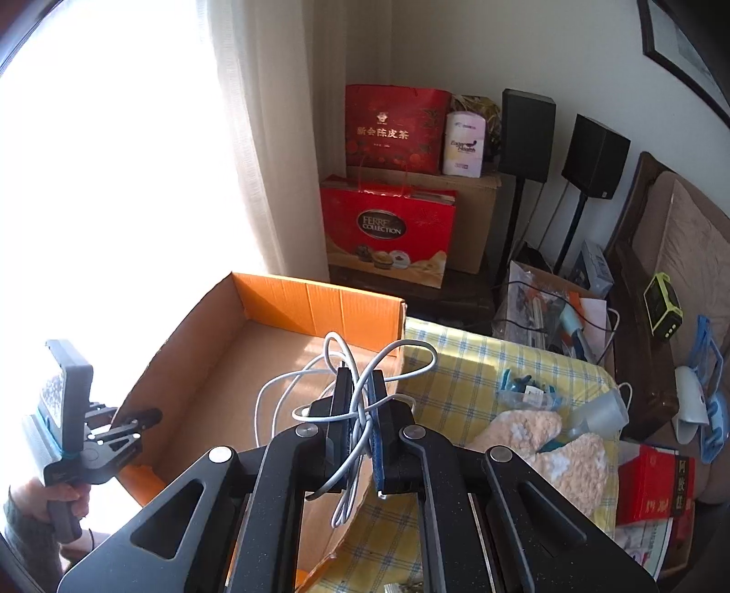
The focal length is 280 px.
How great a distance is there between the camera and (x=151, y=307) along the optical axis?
0.397 m

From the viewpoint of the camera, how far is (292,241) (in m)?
0.500

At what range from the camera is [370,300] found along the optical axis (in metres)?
0.304

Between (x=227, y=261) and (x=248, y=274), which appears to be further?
(x=227, y=261)

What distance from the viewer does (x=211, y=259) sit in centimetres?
44.0

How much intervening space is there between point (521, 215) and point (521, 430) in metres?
0.852

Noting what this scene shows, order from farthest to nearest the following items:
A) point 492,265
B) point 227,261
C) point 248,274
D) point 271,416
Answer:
point 492,265, point 227,261, point 248,274, point 271,416

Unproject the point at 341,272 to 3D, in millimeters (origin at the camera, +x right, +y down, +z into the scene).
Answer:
(-49, -85, 774)

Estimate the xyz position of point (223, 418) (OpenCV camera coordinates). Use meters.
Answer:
(-0.167, 0.142, 0.297)

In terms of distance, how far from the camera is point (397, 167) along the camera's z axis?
60.2 centimetres

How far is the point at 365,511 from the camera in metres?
0.223

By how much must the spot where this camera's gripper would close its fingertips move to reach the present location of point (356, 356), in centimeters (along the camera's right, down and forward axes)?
(-0.4, 3.2, 22.4)

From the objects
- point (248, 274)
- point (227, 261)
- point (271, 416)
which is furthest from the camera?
point (227, 261)

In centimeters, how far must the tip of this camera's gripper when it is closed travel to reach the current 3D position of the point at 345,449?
5.3

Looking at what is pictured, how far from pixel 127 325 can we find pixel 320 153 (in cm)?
57.4

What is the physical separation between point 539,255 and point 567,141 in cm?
41.8

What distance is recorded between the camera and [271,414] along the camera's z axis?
303 mm

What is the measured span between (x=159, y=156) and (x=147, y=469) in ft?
1.334

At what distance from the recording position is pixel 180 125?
10.50 inches

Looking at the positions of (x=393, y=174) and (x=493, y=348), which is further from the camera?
(x=393, y=174)

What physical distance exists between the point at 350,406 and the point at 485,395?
0.280 m

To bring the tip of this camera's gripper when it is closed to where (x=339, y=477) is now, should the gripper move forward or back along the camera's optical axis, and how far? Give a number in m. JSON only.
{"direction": "back", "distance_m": 0.062}

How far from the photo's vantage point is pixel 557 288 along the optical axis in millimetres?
621

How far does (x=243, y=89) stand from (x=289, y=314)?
331 millimetres

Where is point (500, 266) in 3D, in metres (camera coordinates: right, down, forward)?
(0.489, -0.127, 0.877)

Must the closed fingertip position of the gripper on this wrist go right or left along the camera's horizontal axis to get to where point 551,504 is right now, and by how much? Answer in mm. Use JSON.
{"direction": "right", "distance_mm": 46}

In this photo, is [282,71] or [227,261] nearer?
[282,71]
